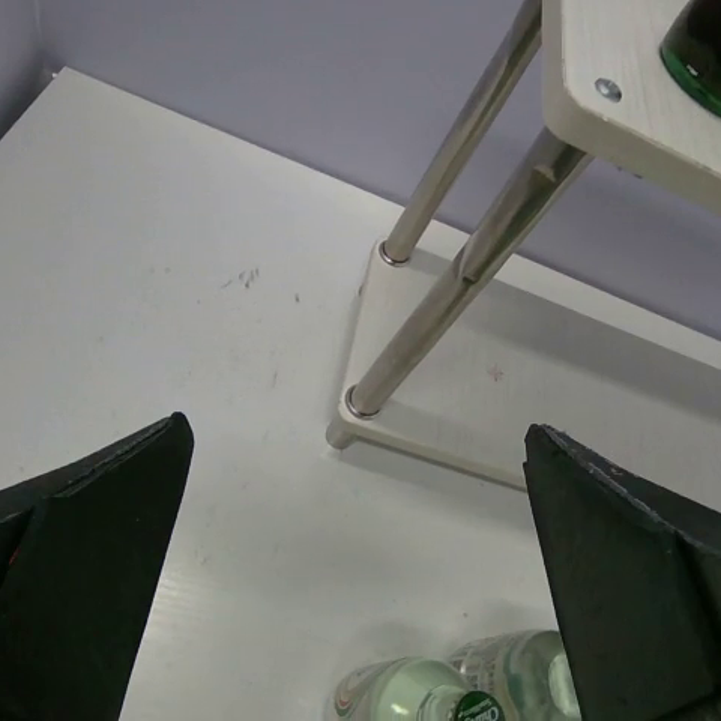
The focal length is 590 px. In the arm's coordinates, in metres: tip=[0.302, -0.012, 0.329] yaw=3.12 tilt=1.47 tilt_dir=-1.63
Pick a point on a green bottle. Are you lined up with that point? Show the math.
Green bottle: at (406, 690)
Spot straight below the gripper: (200, 624)
Gap right in the image: about 0.100 m
Gap up in the image: about -0.043 m
Image right, in the arm's axes = (cos(yaw), sin(yaw)) = (cos(3.12), sin(3.12)) = (-1.000, 0.022)
Image up, in the arm's axes = (-sin(yaw), cos(yaw)) = (-0.022, -1.000)
Move = gap right * image right + gap up * image up = 0.100 * (-1.000, 0.022) + (-0.043) * (-0.022, -1.000) = (-0.099, 0.045) m
Goal = tip + move = (0.302, -0.012) + (-0.099, 0.045) = (0.203, 0.033) m
Distance to move = sqrt((-0.099)^2 + 0.045^2) = 0.109 m
Lined up (within 0.02 m)? 0.109 >= 0.02, so no
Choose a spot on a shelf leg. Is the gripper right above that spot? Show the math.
Shelf leg: at (553, 164)
Spot straight below the gripper: (200, 624)
Gap right in the image: about 0.083 m
Gap up in the image: about 0.142 m
Image right, in the arm's axes = (cos(yaw), sin(yaw)) = (cos(3.12), sin(3.12)) = (-1.000, 0.022)
Image up, in the arm's axes = (-sin(yaw), cos(yaw)) = (-0.022, -1.000)
Move = gap right * image right + gap up * image up = 0.083 * (-1.000, 0.022) + 0.142 * (-0.022, -1.000) = (-0.086, -0.140) m
Goal = tip + move = (0.302, -0.012) + (-0.086, -0.140) = (0.216, -0.152) m
Distance to move = sqrt((-0.086)^2 + (-0.140)^2) = 0.164 m
Lined up (within 0.02 m)? 0.164 >= 0.02, so no
